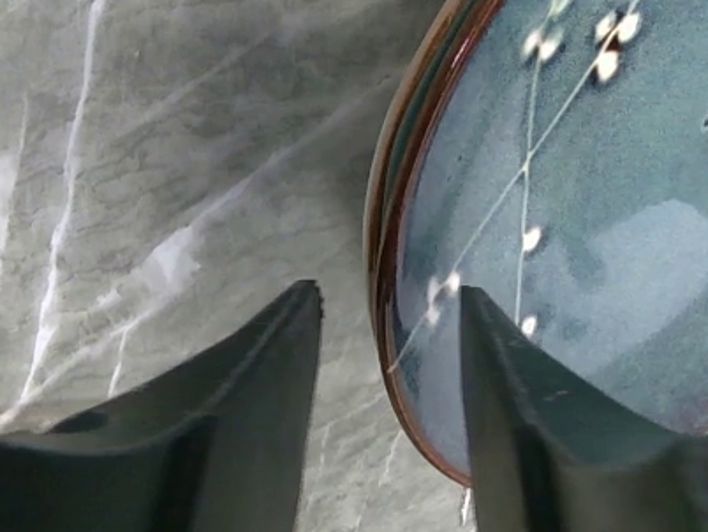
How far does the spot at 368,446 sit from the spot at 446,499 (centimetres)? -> 5.9
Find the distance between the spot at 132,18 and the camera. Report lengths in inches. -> 5.9
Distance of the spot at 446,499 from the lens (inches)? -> 11.5
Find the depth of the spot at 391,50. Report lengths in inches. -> 7.0
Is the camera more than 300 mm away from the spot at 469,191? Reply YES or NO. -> NO
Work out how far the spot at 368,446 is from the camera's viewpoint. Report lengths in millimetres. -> 254
